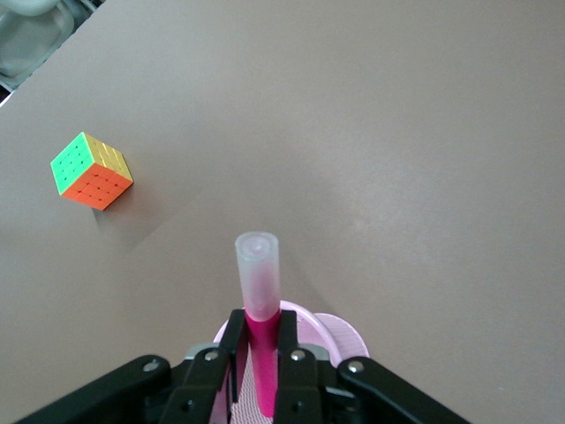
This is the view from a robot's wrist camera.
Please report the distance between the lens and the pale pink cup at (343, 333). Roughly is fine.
26 cm
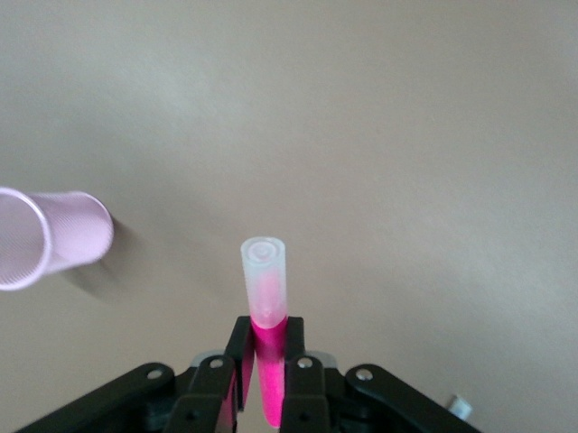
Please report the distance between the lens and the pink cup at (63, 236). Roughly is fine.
32 cm
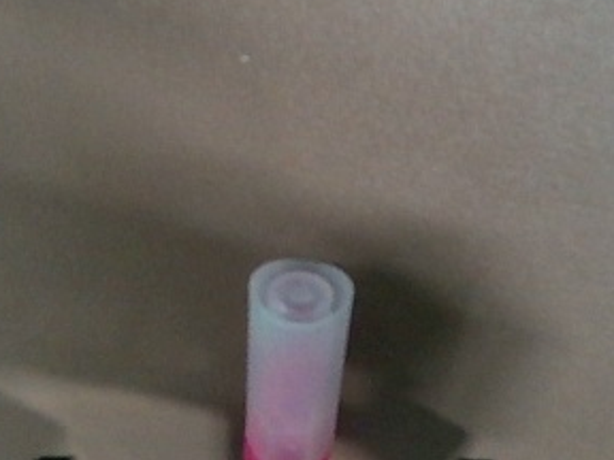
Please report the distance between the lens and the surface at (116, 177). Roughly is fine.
12 cm
